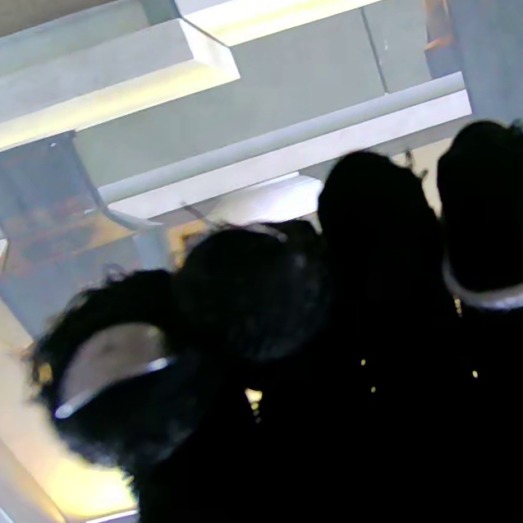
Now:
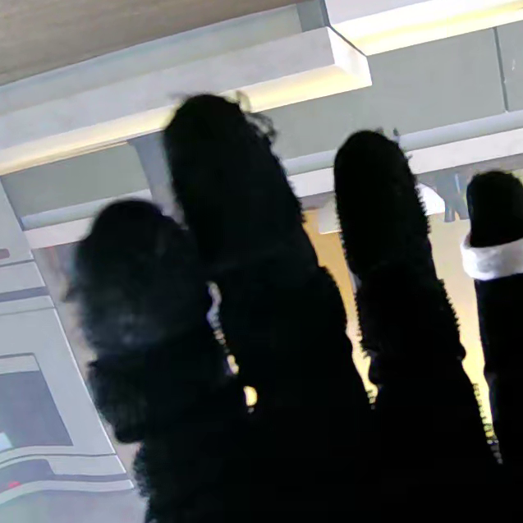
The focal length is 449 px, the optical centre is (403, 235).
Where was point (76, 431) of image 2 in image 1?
out of view
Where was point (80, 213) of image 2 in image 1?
out of view
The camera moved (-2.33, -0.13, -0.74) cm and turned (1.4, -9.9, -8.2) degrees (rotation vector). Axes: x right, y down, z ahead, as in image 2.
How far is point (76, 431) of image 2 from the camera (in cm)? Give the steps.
In image 1: out of view, so can't triangulate
Estimated depth: about 55.9 cm
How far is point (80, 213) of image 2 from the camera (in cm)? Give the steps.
In image 1: out of view, so can't triangulate
Estimated depth: about 50.4 cm
